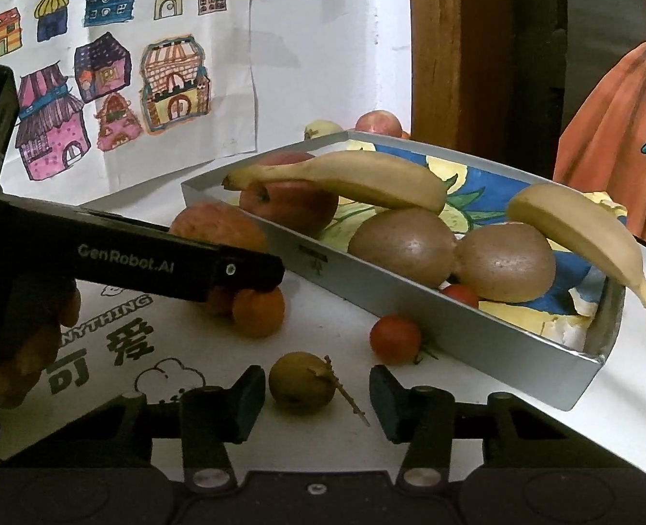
whats closer to the camera the spot at 206,450 or the spot at 240,52 The spot at 206,450.
distance from camera to the spot at 574,240? 16.3 centimeters.
Measure the spot at 574,240 to the spot at 240,52, straight line. 38.7 centimeters.
Tell me how far it is between the spot at 253,339 and the spot at 545,307. 17.9 centimeters.
How far does the spot at 30,438 sit from the spot at 69,120? 28.7 centimeters.
Is it the spot at 545,307 or the spot at 69,120 that's closer to the camera? The spot at 545,307.
Where along the depth axis is the spot at 253,339, counting from the camera? 19.8 centimeters.
